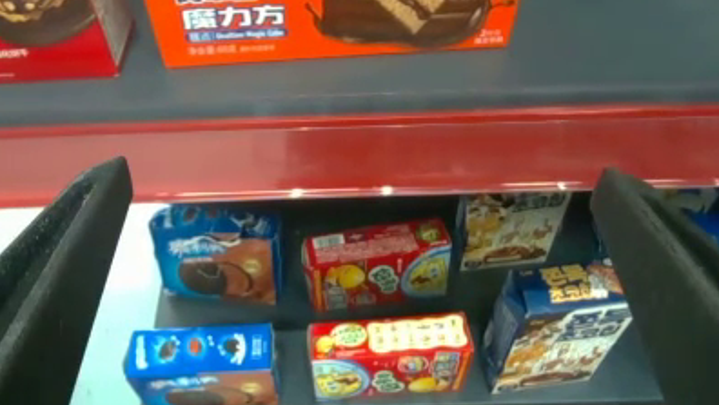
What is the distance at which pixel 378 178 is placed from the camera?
273 mm

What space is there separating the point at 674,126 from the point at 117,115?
243 millimetres

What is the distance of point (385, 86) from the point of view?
261 millimetres

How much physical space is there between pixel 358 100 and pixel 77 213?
0.169 m

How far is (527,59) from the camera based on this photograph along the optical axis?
0.275 metres

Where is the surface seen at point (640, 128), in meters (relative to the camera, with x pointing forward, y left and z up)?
(0.266, -0.120, 0.032)

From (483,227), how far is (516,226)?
3.2 cm

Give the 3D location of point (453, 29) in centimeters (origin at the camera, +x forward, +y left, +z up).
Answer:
(26.9, -4.1, 7.6)

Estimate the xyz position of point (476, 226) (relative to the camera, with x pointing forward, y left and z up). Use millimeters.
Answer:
(567, -108, -23)

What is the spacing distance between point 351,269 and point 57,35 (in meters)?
0.354

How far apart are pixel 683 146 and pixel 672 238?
188 mm

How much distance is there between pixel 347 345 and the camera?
49.2 centimetres

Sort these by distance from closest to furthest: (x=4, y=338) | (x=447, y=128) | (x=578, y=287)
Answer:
(x=4, y=338), (x=447, y=128), (x=578, y=287)

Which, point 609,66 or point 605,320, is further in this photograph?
point 605,320

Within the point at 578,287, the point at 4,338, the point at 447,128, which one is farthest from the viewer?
the point at 578,287

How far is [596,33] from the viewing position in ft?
0.938

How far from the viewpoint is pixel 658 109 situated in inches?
10.36

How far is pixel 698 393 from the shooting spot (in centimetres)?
9.5

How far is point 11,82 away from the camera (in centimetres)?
26.4

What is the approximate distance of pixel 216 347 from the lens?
0.489 meters

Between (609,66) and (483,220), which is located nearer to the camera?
(609,66)

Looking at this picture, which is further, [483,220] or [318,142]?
[483,220]

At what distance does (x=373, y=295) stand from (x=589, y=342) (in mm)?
195
